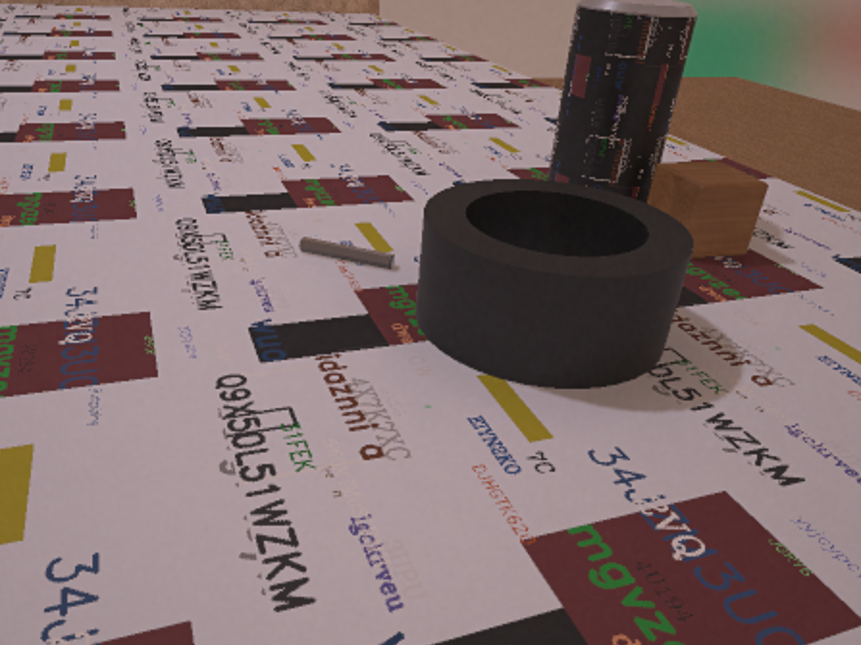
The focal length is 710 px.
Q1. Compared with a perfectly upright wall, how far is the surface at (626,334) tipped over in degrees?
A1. 0°

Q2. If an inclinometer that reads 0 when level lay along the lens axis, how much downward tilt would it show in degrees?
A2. 28°

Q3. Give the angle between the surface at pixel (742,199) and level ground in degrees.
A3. 90°

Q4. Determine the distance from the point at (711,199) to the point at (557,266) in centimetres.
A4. 17 cm

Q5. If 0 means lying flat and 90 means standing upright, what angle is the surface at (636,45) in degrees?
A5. 90°

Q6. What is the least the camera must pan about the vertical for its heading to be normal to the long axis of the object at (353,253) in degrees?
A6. 17°

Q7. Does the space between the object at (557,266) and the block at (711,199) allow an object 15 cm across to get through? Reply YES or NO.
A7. NO

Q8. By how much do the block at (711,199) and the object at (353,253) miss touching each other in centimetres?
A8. 16 cm

